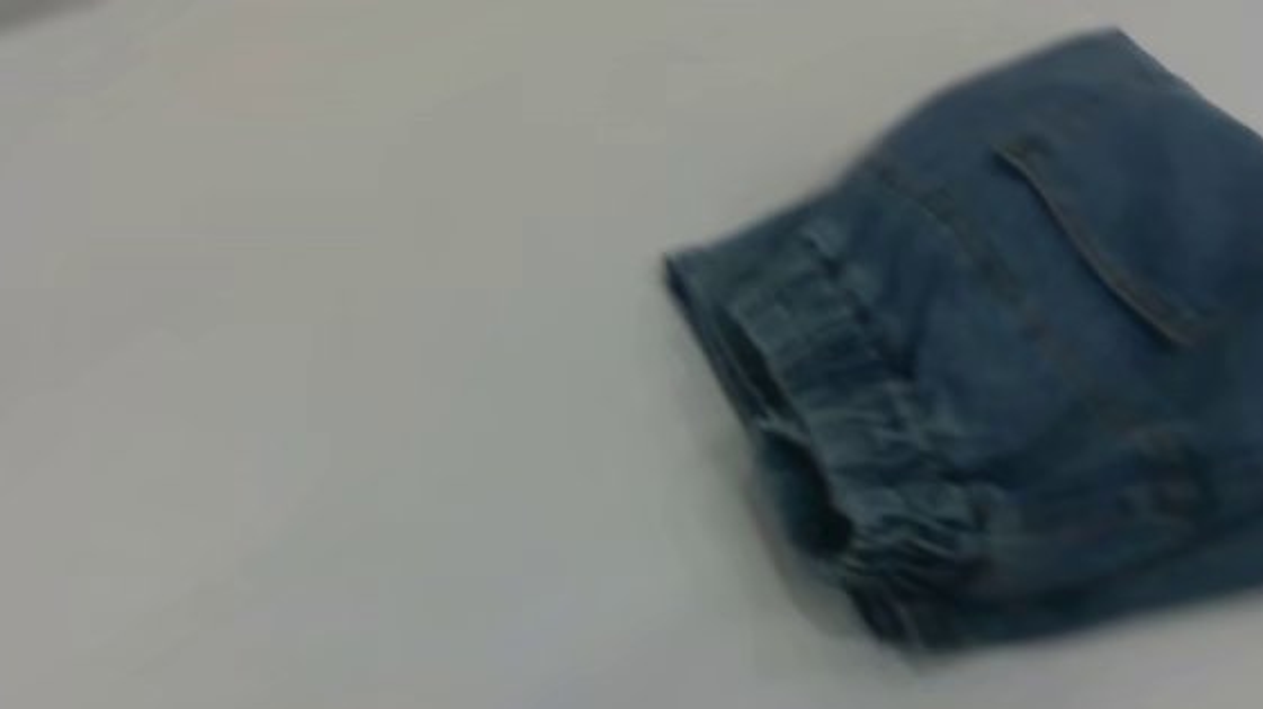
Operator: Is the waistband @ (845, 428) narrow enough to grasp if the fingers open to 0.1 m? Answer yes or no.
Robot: yes
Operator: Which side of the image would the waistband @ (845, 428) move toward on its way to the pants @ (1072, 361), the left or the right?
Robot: right
